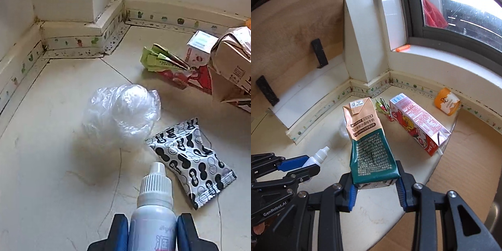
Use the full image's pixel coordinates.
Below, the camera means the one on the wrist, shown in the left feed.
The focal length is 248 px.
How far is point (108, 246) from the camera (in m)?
0.093
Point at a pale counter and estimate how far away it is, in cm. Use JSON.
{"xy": [20, 249], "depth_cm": 17.6}
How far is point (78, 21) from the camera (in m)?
0.279
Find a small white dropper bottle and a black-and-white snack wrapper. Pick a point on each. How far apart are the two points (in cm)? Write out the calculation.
Small white dropper bottle: pixel (151, 241), depth: about 10.9 cm
Black-and-white snack wrapper: pixel (192, 162), depth: about 20.4 cm
Offset in the image plane: about 4.9 cm
Depth offset = 20.4 - 10.9 = 9.5 cm
Straight-line distance = sqrt(offset in the image plane^2 + depth offset^2) = sqrt(4.9^2 + 9.5^2) = 10.7 cm
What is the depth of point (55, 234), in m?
0.186
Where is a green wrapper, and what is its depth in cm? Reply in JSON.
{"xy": [157, 57], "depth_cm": 24.8}
